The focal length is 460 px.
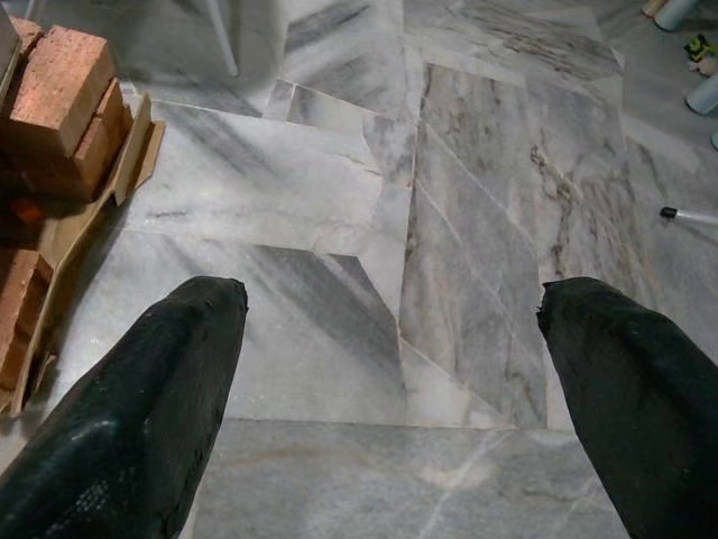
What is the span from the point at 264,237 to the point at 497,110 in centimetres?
72.3

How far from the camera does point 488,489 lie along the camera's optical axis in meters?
0.77

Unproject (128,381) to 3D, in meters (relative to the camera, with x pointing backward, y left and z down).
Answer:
(-0.058, 0.030, 0.015)

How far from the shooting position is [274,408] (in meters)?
0.72

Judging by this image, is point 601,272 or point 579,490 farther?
point 601,272

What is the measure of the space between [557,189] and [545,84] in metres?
0.37

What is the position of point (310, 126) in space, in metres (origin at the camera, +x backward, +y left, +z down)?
(-0.986, 0.112, -0.303)

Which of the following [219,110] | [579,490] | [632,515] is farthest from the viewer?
[219,110]

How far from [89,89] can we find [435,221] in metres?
0.67

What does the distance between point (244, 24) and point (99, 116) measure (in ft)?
1.67

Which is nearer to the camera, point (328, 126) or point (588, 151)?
point (328, 126)

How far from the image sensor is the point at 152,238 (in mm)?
788

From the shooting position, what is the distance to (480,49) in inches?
50.12

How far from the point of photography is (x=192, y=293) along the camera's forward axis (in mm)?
85

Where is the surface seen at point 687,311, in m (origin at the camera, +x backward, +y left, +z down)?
(-1.053, -0.764, 0.109)

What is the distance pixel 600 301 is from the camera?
0.265 feet

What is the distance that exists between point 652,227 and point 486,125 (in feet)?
1.64

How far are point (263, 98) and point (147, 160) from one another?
0.29 metres

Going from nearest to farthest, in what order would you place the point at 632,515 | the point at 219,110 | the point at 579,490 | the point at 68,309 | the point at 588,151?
the point at 632,515 < the point at 68,309 < the point at 579,490 < the point at 219,110 < the point at 588,151

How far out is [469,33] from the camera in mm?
1295

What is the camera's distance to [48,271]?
0.68m

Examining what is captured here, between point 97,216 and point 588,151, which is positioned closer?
point 97,216

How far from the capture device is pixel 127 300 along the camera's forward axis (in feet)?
2.40
